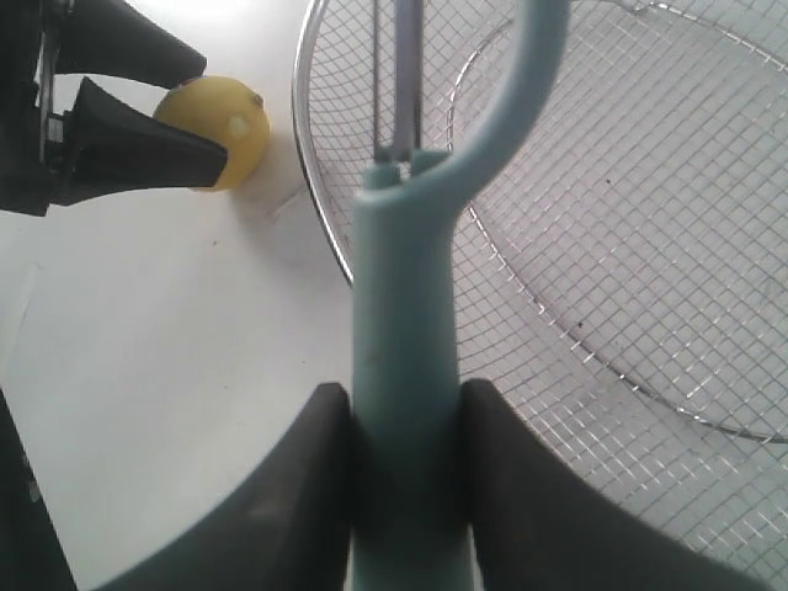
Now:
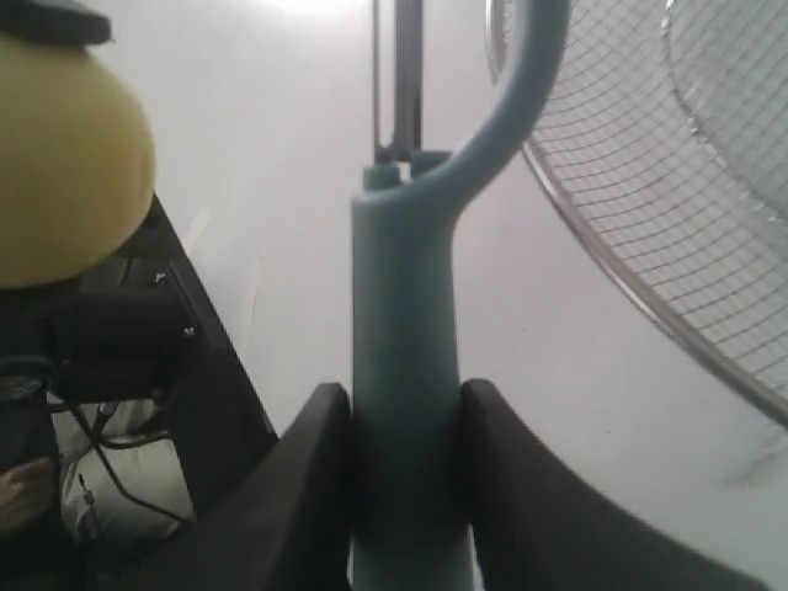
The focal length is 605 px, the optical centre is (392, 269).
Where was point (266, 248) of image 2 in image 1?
[46, 257]
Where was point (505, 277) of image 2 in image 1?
[295, 311]
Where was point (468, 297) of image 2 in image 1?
[258, 328]
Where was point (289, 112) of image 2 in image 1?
hidden
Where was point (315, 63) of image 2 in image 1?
hidden
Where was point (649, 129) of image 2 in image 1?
hidden
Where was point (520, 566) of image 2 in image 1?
on the gripper
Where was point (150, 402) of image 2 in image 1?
out of view
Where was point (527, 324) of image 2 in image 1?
[311, 358]
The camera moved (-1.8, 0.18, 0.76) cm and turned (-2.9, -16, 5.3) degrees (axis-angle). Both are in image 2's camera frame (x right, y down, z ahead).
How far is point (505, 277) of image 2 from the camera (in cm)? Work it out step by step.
In image 1: (295, 311)
Lens distortion: small
With the camera's turn undone = (295, 311) rotated by (2.9, 16, -5.3) degrees = (468, 281)
Parallax in x = 468 - 505 = -37 px
Pixels from centre = 468 - 392 = 76 px
Depth = (focal length * move right - pixels from centre * move ahead) / parallax = (605 * (-1.8) - 76 * 0.76) / (-37) = (-1089 - 57.76) / (-37) = -1146.76 / (-37) = 31.0 cm
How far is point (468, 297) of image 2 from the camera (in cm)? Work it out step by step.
In image 1: (258, 328)
Lens distortion: small
With the camera's turn undone = (258, 328) rotated by (2.9, 16, -5.3) degrees = (434, 300)
Parallax in x = 434 - 468 = -34 px
Pixels from centre = 434 - 392 = 42 px
Depth = (focal length * move right - pixels from centre * move ahead) / parallax = (605 * (-1.8) - 42 * 0.76) / (-34) = (-1089 - 31.92) / (-34) = -1120.92 / (-34) = 33.0 cm
